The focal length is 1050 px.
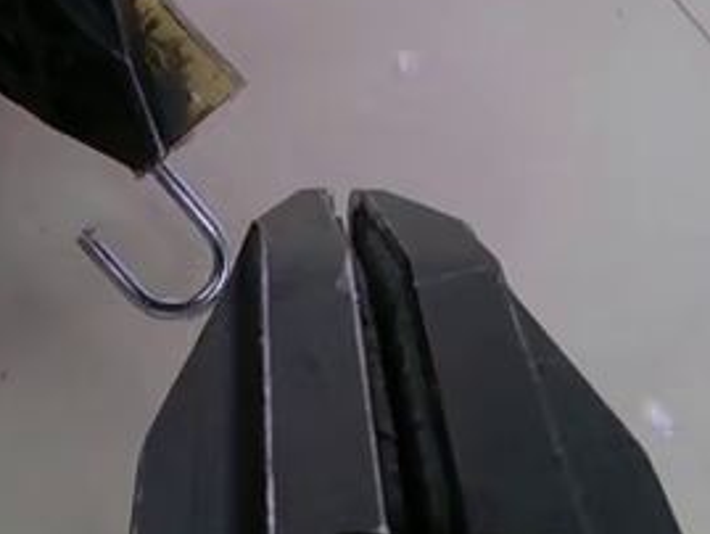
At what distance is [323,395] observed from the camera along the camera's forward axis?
0.222 feet

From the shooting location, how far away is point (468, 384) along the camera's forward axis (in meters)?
0.069

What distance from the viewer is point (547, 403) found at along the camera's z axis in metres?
0.070

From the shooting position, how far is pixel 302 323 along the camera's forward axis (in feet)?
0.239

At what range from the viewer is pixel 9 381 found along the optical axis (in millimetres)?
155

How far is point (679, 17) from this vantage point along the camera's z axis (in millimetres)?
307

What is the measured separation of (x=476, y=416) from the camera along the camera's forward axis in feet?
0.222

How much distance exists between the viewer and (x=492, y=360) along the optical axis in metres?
0.072

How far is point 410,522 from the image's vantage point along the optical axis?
0.064 meters
